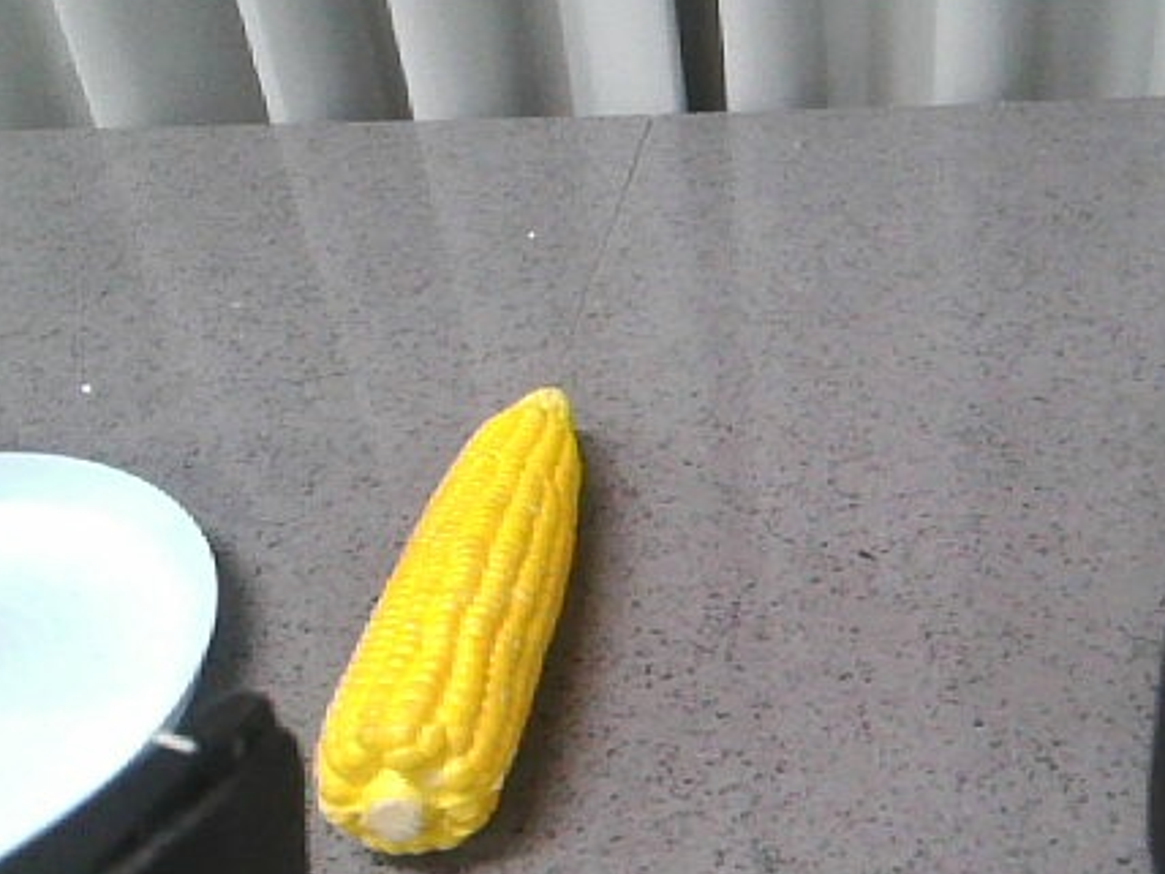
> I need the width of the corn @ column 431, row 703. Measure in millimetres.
46mm
